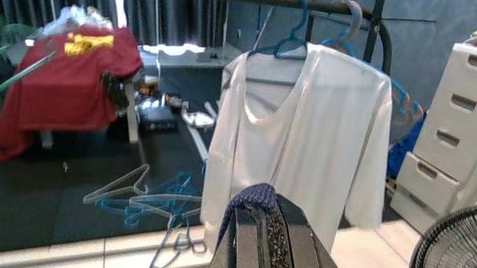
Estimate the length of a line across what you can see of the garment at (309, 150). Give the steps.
True size ≈ 33.4 cm
Edges: (212, 142), (386, 157)
Size in the image = √((386 − 212)² + (157 − 142)²) = 175 px
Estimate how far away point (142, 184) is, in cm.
145.4
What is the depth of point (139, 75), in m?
1.583
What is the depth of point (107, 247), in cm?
115.1
